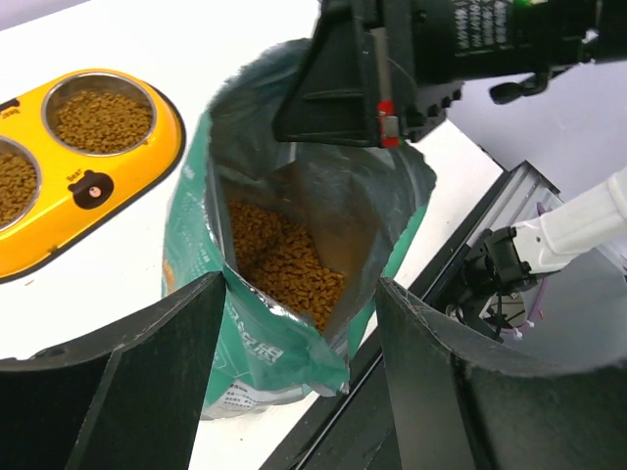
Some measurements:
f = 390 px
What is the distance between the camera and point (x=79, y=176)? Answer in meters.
0.470 meters.
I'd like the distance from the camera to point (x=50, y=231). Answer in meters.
0.456 meters.
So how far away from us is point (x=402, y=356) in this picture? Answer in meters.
0.104 meters.
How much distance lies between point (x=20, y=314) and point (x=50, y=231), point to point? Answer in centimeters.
10.0 centimeters.
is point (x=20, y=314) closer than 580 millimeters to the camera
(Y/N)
Y.
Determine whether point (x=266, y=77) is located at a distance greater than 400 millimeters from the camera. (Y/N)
N.
